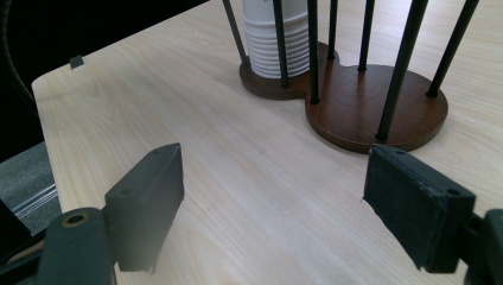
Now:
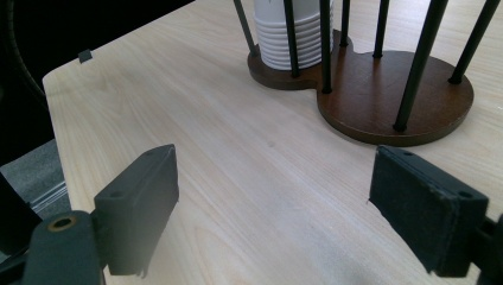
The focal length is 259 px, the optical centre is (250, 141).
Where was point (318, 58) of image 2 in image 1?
[306, 67]
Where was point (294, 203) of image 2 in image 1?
[283, 208]
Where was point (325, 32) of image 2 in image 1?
[313, 43]
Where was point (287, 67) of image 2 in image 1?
[277, 75]
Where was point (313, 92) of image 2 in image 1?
[302, 102]
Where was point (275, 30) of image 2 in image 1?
[266, 41]
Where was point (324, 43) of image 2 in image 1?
[312, 53]
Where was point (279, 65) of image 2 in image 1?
[269, 74]
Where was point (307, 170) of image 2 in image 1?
[296, 176]
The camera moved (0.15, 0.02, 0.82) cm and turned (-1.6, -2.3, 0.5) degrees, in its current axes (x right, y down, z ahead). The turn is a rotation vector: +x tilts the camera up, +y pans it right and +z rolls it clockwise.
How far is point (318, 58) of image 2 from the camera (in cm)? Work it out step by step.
Same point in image 1: (306, 67)
Lens distortion: small
With the camera's turn undone = (306, 67) rotated by (1.6, 2.3, -0.5) degrees = (317, 58)
Shift in x = 317 - 318 = -1 px, too small to triangulate
Depth ≈ 23.8 cm
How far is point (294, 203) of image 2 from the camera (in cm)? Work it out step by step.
Same point in image 1: (283, 208)
Lens distortion: small
With the camera's turn undone = (283, 208) rotated by (1.6, 2.3, -0.5) degrees = (294, 200)
Shift in y = 200 - 203 = -3 px, too small to triangulate
Depth ≈ 16.3 cm
